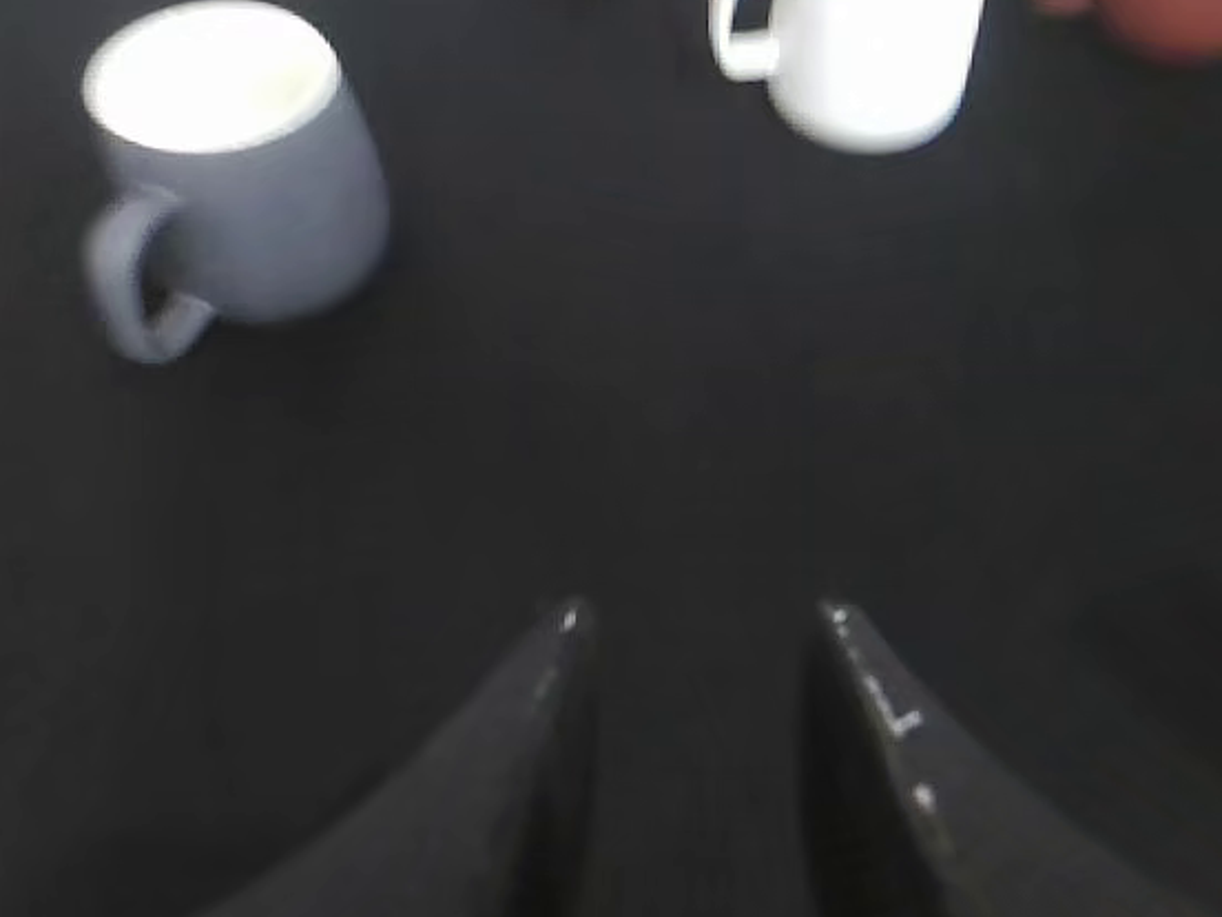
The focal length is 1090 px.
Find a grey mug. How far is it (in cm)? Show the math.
Pixel: (231, 173)
Edges: (118, 199), (365, 120)
Apparent size = √((365 − 118)² + (199 − 120)²) = 259 px
True size ≈ 8.2 cm
Depth = focal length × true size ÷ apparent size = 1090 × 8.2 ÷ 259 = 34.5 cm
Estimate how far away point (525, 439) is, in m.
0.353
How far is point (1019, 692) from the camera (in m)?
0.302
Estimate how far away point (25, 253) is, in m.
0.404
